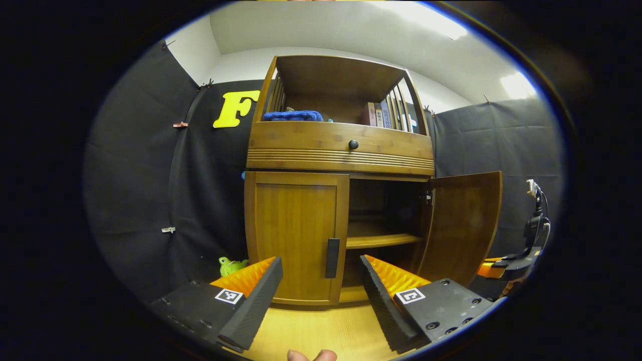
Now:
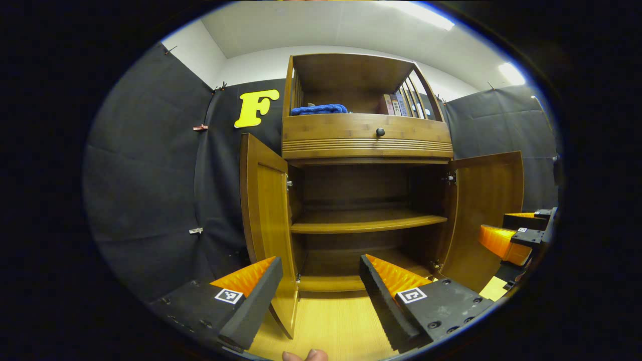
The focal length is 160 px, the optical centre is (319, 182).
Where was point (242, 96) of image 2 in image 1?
[225, 95]
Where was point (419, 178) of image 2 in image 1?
[395, 192]
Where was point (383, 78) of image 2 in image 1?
[370, 85]
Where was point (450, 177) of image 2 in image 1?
[428, 196]
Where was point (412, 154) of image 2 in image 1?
[387, 170]
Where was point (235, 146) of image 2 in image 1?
[213, 147]
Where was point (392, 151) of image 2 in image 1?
[365, 166]
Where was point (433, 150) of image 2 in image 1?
[411, 167]
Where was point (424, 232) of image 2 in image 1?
[396, 248]
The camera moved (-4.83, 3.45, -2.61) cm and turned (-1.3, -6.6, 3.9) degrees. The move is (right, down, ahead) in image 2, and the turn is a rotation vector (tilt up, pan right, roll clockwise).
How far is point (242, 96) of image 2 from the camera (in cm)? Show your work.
In image 1: (225, 95)
Lens distortion: too large to triangulate
Estimated depth ≈ 89.3 cm
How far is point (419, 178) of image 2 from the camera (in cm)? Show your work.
In image 1: (395, 192)
Lens distortion: too large to triangulate
Estimated depth ≈ 63.9 cm
